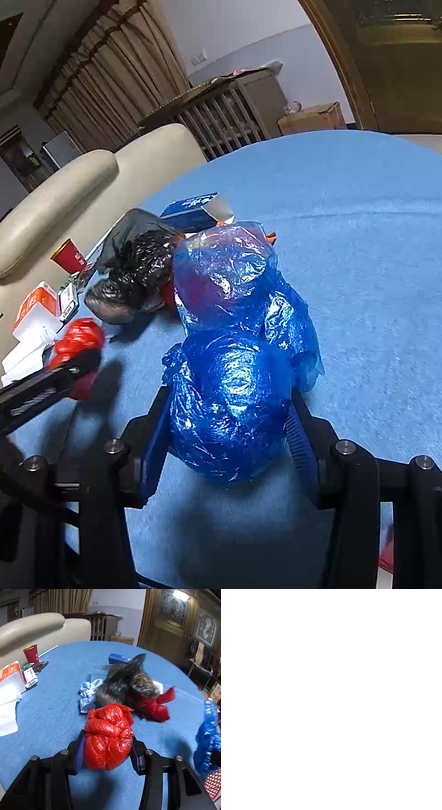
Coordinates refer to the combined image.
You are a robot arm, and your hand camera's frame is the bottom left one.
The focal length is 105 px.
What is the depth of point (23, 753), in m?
0.13
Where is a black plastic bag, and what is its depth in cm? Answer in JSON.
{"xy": [126, 681], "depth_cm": 17.3}
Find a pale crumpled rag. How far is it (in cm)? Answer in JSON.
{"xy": [89, 693], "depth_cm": 20.7}
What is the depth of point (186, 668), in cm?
192.8
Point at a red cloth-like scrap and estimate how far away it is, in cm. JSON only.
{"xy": [155, 706], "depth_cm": 19.0}
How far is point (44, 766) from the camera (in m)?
0.06
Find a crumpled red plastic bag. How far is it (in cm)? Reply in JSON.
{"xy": [108, 738], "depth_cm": 9.3}
